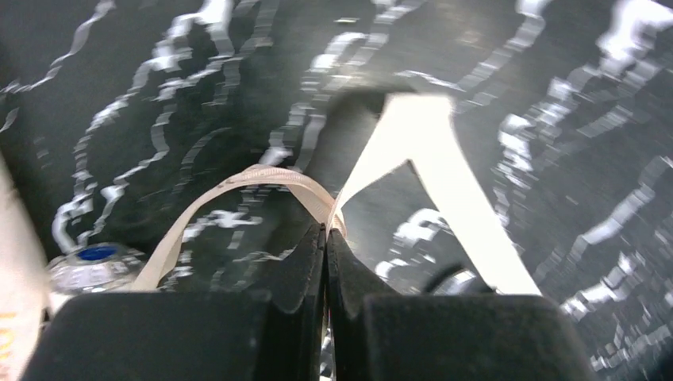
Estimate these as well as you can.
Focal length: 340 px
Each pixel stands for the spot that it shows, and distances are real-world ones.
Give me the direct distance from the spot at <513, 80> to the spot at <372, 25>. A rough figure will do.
~0.08 meters

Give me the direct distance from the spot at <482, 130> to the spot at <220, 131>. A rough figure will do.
~0.14 meters

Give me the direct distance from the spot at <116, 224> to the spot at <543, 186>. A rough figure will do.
~0.24 meters

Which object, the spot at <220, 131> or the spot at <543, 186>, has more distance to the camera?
The spot at <543, 186>

